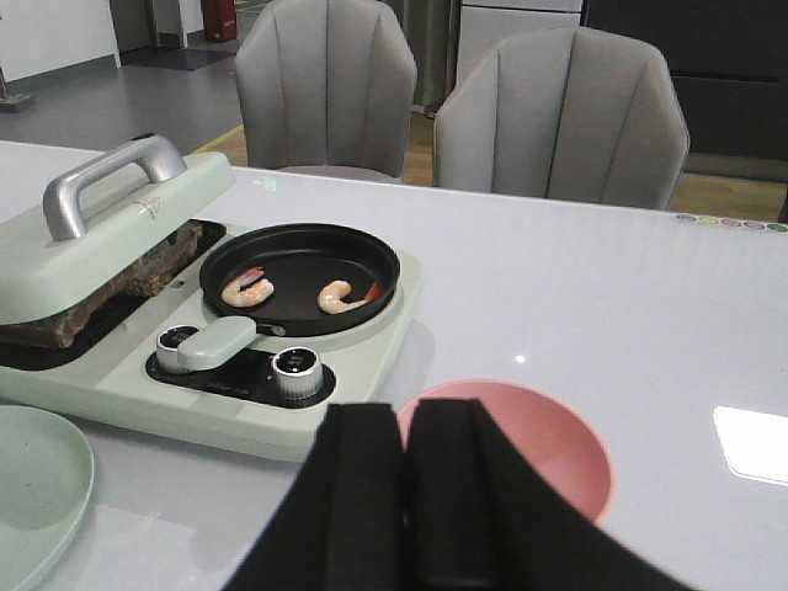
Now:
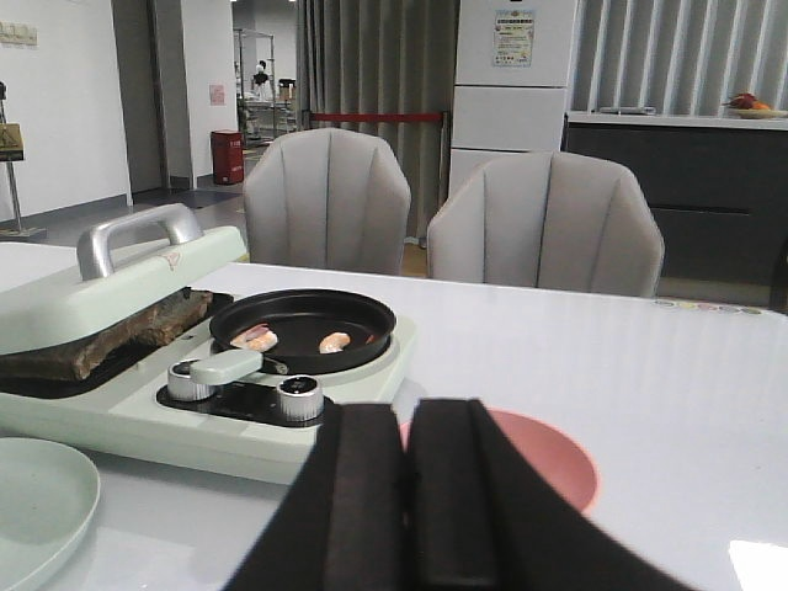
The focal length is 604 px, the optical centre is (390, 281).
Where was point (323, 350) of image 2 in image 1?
[322, 302]
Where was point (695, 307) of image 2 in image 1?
[718, 223]
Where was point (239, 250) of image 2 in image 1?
[227, 183]
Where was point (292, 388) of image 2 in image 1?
[289, 365]
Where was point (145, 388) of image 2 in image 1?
[134, 355]
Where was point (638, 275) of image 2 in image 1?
[658, 175]
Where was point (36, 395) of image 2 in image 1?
[18, 366]
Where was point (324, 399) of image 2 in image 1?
[324, 370]
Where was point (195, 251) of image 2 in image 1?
[177, 193]
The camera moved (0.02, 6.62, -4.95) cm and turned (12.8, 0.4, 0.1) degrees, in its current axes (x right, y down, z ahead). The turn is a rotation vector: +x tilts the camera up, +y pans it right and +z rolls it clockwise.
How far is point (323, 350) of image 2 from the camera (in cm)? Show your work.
Same point in image 1: (322, 302)
Lens distortion: small
With the camera's turn undone = (322, 302) rotated by (-12.8, -0.4, -0.1) degrees = (316, 441)
Shift in y = 441 - 350 = 91 px
Pixels from centre = 441 - 281 = 160 px
Depth = (focal length · move down - pixels from centre · move ahead) / shift = (604 · 6.62 - 160 · (-4.95)) / 91 = (3998.48 - (-792)) / 91 = 4790.48 / 91 = 52.6 cm
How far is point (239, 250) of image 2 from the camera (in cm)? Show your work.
Same point in image 1: (227, 183)
Lens distortion: small
With the camera's turn undone = (227, 183) rotated by (-12.8, -0.4, -0.1) degrees = (224, 319)
Shift in y = 319 - 250 = 69 px
Pixels from centre = 319 - 281 = 38 px
Depth = (focal length · move down - pixels from centre · move ahead) / shift = (604 · 6.62 - 38 · (-4.95)) / 69 = (3998.48 - (-188.1)) / 69 = 4186.58 / 69 = 60.7 cm
